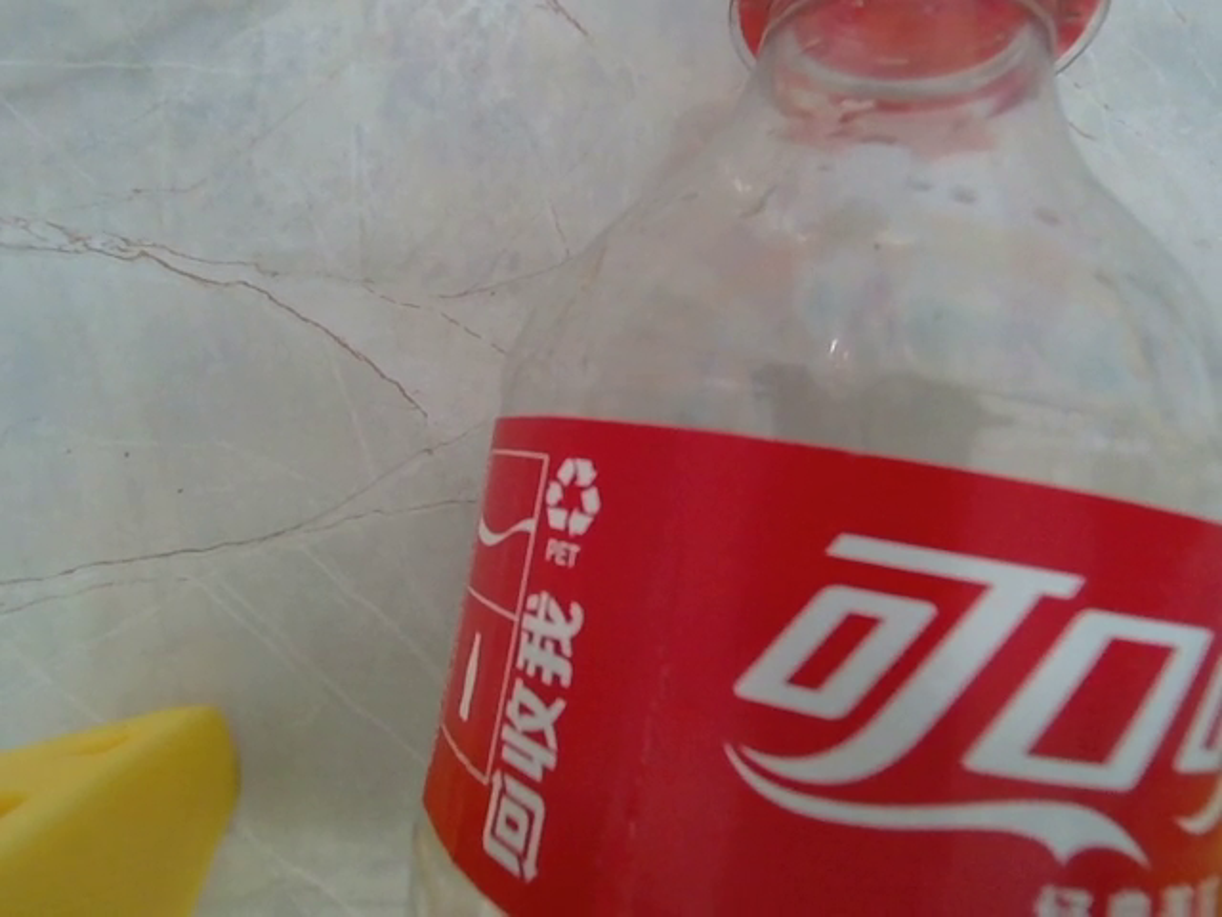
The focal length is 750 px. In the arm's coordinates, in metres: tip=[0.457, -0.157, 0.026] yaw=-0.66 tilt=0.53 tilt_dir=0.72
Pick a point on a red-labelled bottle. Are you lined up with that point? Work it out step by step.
Red-labelled bottle: pixel (821, 631)
Spot straight below the gripper: (606, 744)
Offset right in the picture ≈ 0.010 m
Offset up in the picture ≈ 0.021 m
Picture right, in the arm's axes = (cos(yaw), sin(yaw)) = (cos(-0.66), sin(-0.66)) = (0.790, -0.613)
Picture up, in the arm's axes = (-sin(yaw), cos(yaw)) = (0.613, 0.790)
Move = offset right × picture right + offset up × picture up = 0.010 × (0.790, -0.613) + 0.021 × (0.613, 0.790) = (0.021, 0.010) m
New position = tip + move = (0.457, -0.157) + (0.021, 0.010) = (0.478, -0.147) m
Distance to move = √(0.021² + 0.010²) = 0.023 m
Lined up (within 0.02 m)? 0.023 ≥ 0.02, so no
